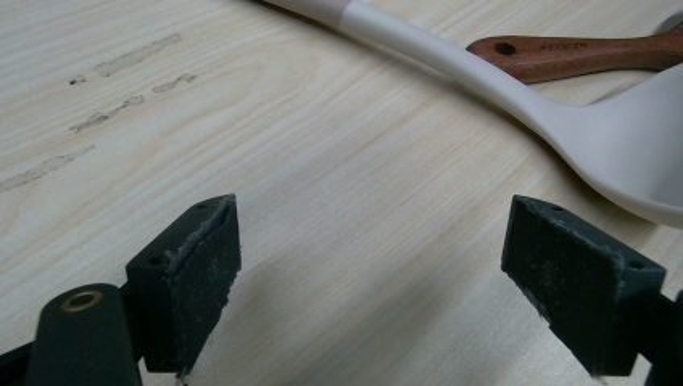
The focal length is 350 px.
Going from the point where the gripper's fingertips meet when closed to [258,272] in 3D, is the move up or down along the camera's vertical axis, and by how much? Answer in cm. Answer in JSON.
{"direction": "down", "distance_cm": 1.9}

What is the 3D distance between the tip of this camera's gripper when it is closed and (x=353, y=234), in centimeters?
1.6

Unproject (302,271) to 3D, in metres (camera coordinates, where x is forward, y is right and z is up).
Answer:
(0.119, -0.013, -0.026)

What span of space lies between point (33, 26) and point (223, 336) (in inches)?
6.53

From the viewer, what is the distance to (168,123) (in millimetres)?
140

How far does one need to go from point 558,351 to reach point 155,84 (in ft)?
0.601

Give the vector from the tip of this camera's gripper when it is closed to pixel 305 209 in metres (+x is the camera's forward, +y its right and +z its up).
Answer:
(0.015, -0.023, 0.001)

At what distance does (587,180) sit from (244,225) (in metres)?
0.134

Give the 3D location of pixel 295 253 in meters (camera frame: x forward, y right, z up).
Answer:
(0.122, -0.016, -0.021)

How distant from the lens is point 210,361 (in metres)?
0.105

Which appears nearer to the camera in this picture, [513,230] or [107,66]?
[513,230]

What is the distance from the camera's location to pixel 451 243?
0.127m

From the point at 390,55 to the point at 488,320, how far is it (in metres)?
0.123

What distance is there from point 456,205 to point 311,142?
0.062m

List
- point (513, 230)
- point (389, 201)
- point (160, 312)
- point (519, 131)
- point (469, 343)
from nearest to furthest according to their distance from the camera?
point (160, 312)
point (513, 230)
point (469, 343)
point (389, 201)
point (519, 131)

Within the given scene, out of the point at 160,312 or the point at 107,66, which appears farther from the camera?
the point at 107,66

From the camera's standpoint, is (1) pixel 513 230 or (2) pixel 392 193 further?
(2) pixel 392 193

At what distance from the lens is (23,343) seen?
3.98 inches

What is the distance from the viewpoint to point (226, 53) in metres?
0.160

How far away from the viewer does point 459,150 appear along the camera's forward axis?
146mm

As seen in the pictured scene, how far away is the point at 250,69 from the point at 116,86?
0.056 meters

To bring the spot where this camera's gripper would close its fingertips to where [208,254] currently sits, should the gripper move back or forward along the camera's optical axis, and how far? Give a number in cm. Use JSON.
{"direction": "back", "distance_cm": 3.9}

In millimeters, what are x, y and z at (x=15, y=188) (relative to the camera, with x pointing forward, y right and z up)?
(123, -115, 2)

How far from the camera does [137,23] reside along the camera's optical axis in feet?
0.537

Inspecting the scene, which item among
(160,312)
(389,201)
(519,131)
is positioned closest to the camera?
(160,312)

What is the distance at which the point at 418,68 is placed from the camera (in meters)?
0.165

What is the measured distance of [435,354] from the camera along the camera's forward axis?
0.111 meters
